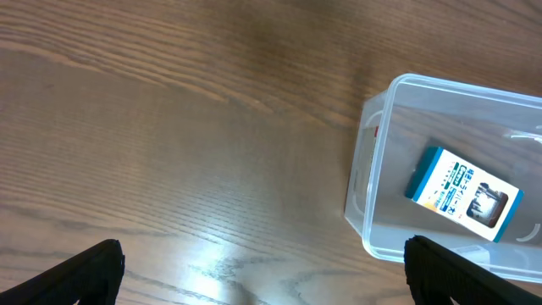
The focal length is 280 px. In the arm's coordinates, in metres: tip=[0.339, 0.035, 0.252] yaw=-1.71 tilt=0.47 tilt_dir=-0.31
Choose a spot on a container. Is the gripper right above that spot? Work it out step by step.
Container: pixel (480, 121)
Spot straight below the gripper: (254, 178)
Gap right in the picture ≈ 0.312 m
Gap up in the picture ≈ 0.081 m
Picture right, in the arm's axes = (cos(yaw), sin(yaw)) = (cos(-1.71), sin(-1.71)) = (-0.139, -0.990)
Picture up, in the arm's axes = (-sin(yaw), cos(yaw)) = (0.990, -0.139)
Move = gap right × picture right + gap up × picture up = 0.312 × (-0.139, -0.990) + 0.081 × (0.990, -0.139) = (0.037, -0.320) m
Target = tip + move = (0.339, 0.035) + (0.037, -0.320) = (0.376, -0.285) m
Distance to move = √(0.037² + (-0.320)²) = 0.322 m
Lined up (within 0.02 m)? 0.322 ≥ 0.02, so no
